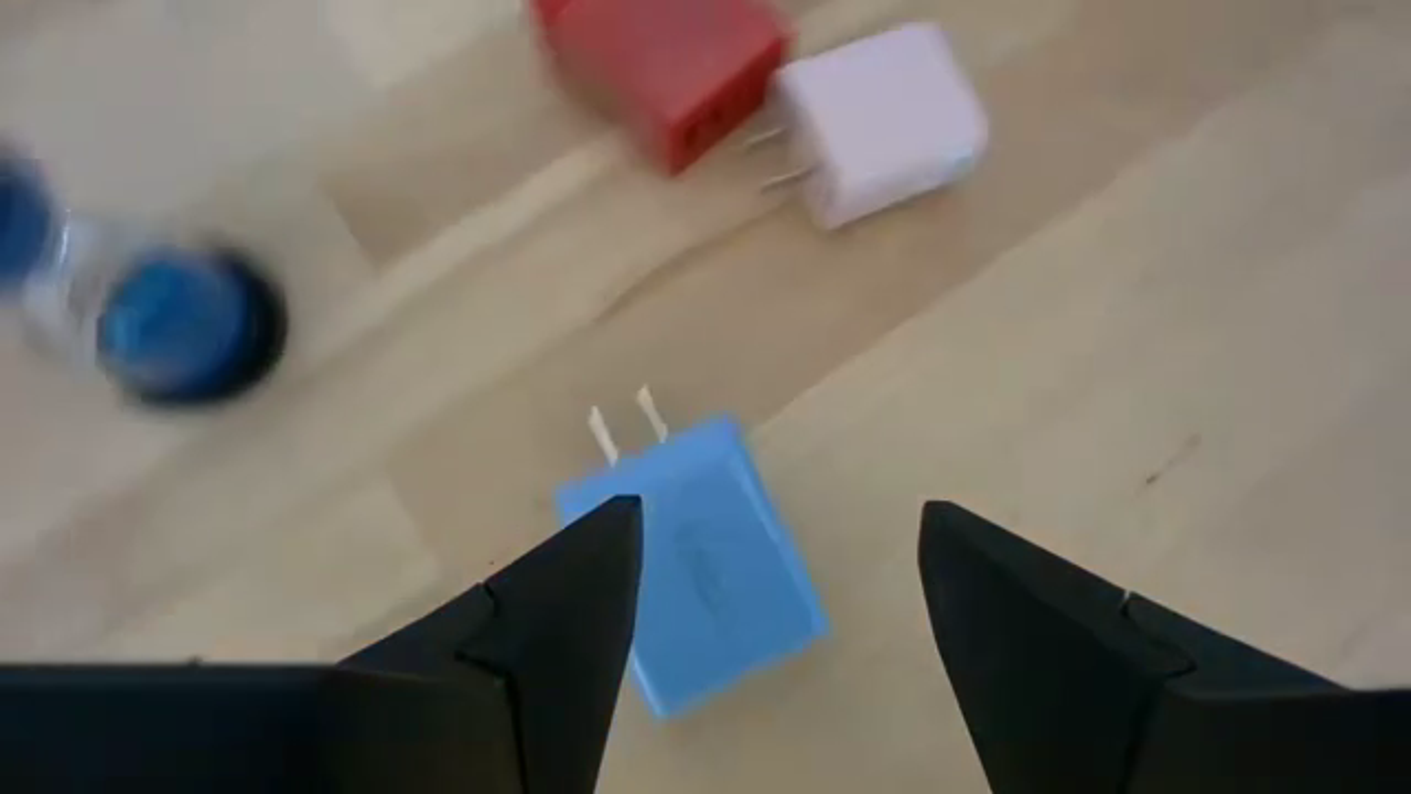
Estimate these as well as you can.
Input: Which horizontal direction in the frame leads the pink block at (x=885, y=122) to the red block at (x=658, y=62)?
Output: left
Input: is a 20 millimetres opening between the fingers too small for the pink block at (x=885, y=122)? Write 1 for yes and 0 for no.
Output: 1
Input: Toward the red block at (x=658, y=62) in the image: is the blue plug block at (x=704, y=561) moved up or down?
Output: up
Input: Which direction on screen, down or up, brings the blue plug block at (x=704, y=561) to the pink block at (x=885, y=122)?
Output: up
